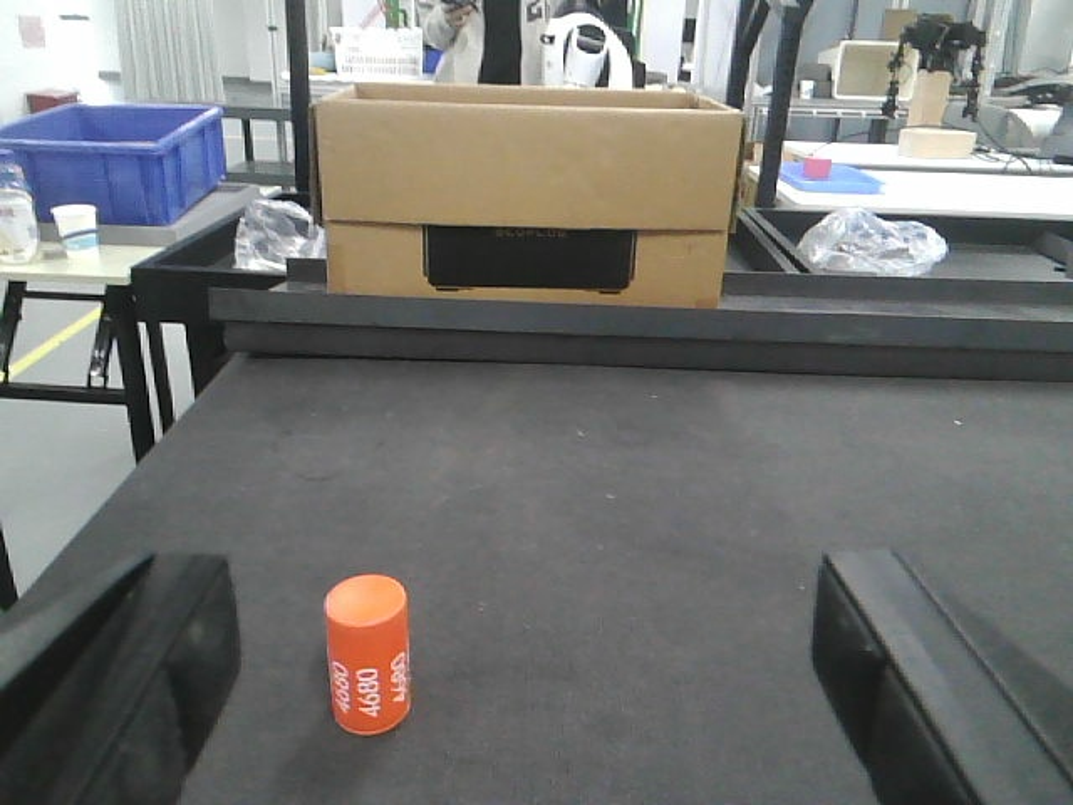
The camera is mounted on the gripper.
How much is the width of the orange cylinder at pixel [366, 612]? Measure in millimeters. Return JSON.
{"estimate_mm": 44}
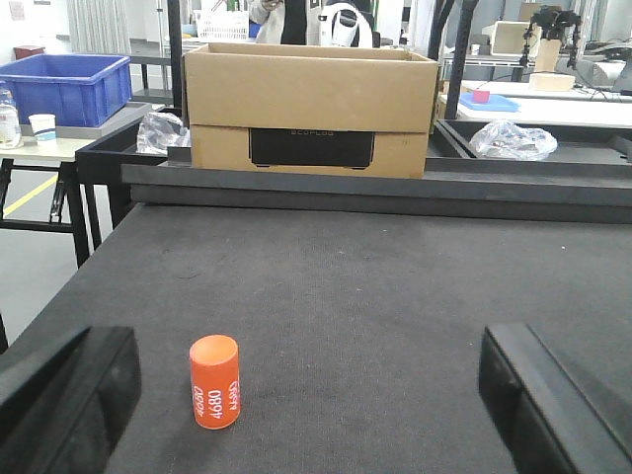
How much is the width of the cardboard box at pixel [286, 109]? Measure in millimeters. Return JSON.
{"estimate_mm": 266}
